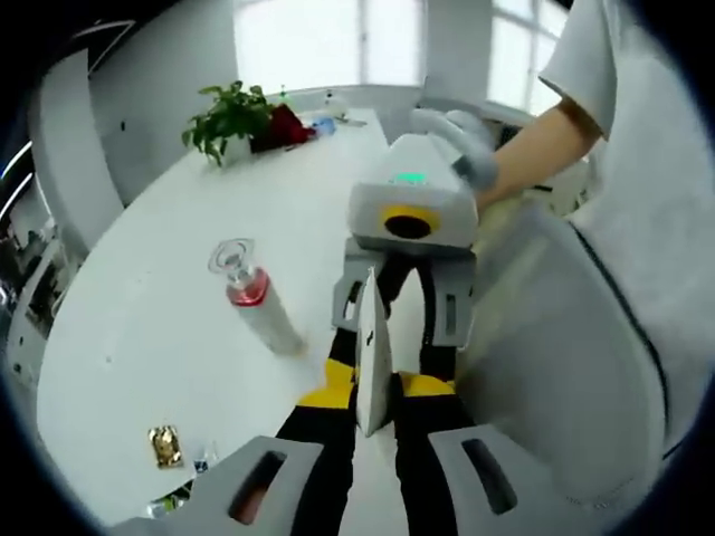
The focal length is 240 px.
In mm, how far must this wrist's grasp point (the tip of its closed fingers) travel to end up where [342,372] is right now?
31

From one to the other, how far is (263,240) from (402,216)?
0.40m

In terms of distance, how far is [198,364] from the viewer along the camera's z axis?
0.26 metres

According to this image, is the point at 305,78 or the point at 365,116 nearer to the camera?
the point at 365,116

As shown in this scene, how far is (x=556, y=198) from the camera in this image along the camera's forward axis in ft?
6.72

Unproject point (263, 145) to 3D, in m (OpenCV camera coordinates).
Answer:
(-0.427, -0.520, 0.861)

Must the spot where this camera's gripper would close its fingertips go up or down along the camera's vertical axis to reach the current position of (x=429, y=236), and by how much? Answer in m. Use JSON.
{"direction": "up", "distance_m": 0.067}

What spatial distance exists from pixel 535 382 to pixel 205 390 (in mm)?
409

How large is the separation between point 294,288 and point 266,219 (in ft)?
0.73

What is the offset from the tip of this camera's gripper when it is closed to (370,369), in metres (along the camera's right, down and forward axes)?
(0.005, -0.013, -0.043)

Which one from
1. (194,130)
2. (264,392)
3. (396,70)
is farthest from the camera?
(396,70)

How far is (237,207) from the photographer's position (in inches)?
21.37

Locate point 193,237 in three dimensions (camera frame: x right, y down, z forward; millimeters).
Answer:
(-407, -71, 465)

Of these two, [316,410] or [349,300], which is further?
[349,300]

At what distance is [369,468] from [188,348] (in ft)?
1.00

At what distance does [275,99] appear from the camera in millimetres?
1701

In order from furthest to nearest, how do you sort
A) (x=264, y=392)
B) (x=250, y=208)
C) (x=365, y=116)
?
1. (x=365, y=116)
2. (x=250, y=208)
3. (x=264, y=392)

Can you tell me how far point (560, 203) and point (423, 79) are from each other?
208.9cm

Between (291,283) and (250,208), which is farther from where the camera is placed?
(250,208)

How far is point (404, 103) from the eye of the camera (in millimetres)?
1864

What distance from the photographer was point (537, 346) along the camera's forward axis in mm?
196

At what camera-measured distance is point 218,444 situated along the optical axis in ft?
0.62

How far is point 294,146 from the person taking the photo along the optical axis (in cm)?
85.7

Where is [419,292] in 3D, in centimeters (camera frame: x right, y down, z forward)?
(8.7, 3.8, 35.6)

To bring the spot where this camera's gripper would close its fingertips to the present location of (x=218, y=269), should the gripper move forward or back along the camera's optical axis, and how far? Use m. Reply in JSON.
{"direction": "forward", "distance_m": 0.038}

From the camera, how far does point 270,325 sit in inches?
8.90

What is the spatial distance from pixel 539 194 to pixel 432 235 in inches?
120.79
